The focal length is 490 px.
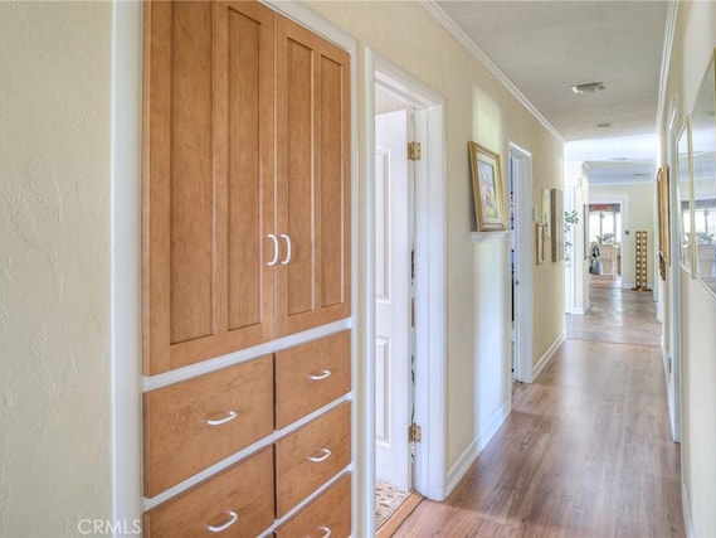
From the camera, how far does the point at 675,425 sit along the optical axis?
3267 millimetres

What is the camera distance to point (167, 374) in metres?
1.08

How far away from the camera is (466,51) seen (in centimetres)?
282

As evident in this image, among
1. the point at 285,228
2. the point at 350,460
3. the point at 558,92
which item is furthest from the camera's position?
the point at 558,92

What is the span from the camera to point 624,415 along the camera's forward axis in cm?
374

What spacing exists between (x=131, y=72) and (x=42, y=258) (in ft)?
1.36

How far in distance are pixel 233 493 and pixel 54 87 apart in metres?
1.00

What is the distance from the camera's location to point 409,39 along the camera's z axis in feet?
7.11

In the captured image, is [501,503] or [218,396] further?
[501,503]

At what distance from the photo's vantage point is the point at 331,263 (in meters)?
1.60

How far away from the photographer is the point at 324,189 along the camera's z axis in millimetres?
1558

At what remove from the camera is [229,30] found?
3.91ft

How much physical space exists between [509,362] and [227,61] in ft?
10.7

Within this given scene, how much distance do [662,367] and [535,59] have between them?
3.58 metres

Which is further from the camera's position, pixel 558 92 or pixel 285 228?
pixel 558 92

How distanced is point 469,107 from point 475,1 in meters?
0.67

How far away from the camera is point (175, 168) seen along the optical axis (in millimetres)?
1068

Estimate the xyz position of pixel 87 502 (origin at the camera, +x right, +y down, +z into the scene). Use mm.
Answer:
(-523, 450, 937)

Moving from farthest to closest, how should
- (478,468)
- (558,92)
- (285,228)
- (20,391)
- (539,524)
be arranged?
(558,92)
(478,468)
(539,524)
(285,228)
(20,391)

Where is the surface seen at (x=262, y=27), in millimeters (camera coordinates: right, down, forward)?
(-255, -642, 1296)

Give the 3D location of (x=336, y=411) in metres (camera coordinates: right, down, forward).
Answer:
(-0.07, 0.48, 1.66)

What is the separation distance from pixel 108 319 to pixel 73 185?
10.4 inches
